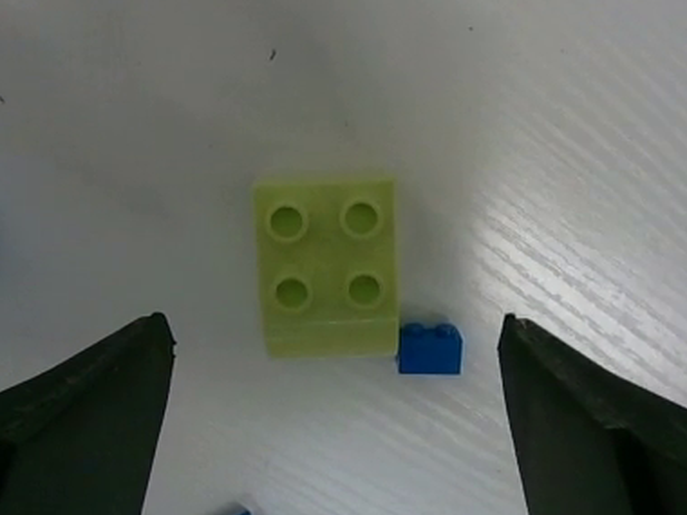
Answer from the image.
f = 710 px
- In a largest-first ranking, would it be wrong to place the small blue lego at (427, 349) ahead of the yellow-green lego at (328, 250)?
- Yes.
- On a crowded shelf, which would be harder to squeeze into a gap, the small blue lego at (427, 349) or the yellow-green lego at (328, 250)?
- The yellow-green lego.
